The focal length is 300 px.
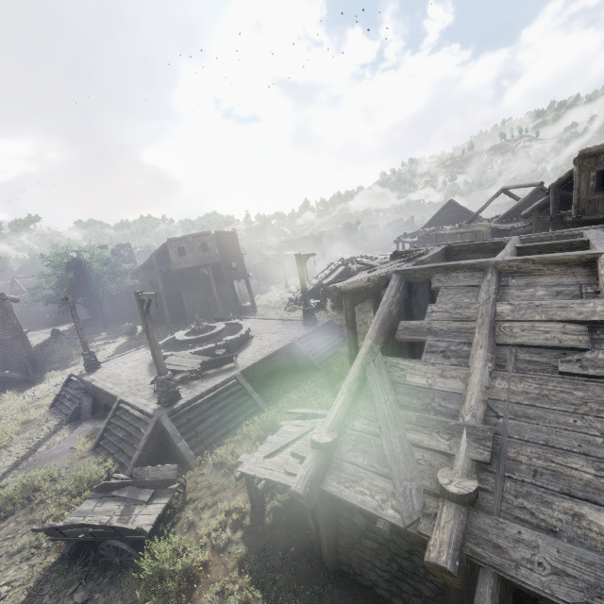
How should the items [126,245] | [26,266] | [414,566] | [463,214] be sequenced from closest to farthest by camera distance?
1. [414,566]
2. [463,214]
3. [126,245]
4. [26,266]

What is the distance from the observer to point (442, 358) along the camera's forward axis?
6496 mm

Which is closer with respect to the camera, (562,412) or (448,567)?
(448,567)

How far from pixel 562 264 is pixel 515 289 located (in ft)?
3.52

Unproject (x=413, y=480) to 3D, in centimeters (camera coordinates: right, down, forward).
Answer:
(184, 294, 496)

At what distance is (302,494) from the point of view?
18.2 ft

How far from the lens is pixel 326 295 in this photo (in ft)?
110

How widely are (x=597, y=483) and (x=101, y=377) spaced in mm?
20516

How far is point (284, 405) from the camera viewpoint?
544 inches

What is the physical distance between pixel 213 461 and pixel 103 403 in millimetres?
8752

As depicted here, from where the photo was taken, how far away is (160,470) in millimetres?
9242

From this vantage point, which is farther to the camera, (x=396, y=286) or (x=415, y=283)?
(x=415, y=283)

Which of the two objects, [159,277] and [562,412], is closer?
[562,412]

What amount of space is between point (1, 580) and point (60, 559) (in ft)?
4.50

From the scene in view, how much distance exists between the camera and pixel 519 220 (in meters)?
26.7

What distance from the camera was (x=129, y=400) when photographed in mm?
13406

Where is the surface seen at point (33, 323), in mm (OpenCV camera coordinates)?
(-43481, 3439, 48906)

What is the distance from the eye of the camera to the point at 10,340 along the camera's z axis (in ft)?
81.1

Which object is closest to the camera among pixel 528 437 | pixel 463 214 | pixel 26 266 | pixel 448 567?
pixel 448 567

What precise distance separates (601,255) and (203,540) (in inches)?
450

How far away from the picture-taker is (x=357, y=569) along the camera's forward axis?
627cm

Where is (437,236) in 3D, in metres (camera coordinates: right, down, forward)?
(16.21, -7.85, 36.16)

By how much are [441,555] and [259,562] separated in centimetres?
505
